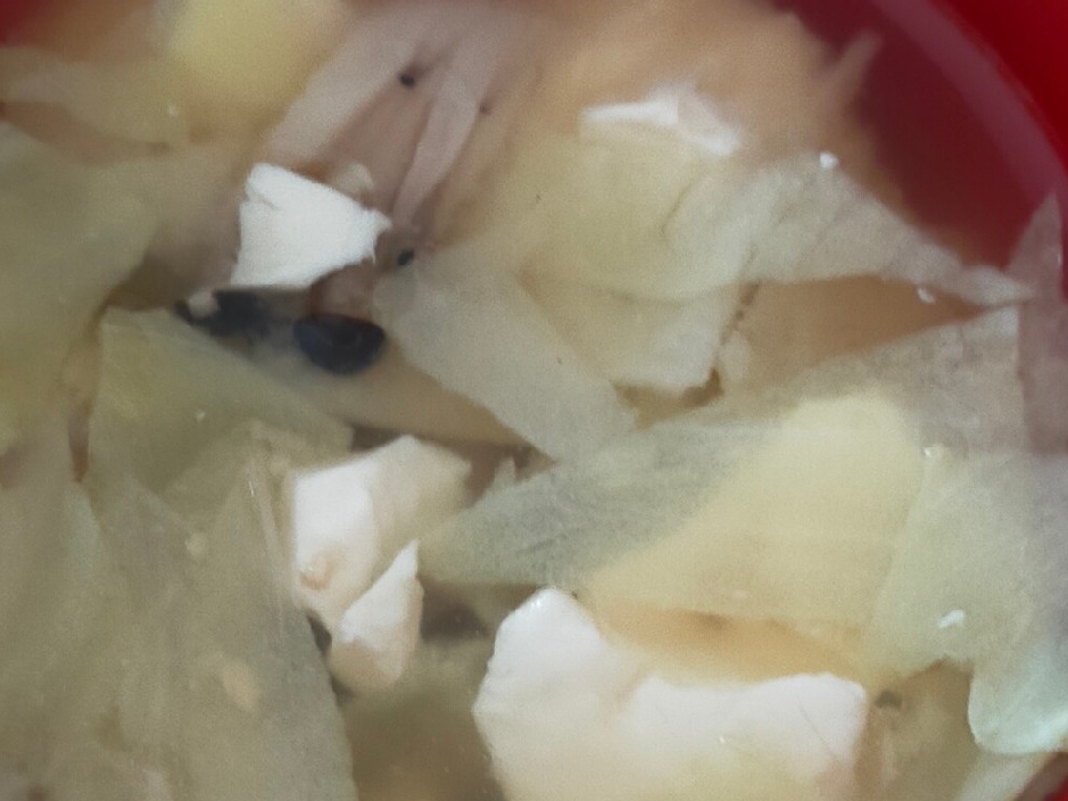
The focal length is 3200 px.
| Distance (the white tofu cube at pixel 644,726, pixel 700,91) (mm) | 48 |
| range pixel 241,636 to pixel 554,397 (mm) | 25 |
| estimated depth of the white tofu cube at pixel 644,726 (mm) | 185 |
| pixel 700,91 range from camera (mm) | 213 |
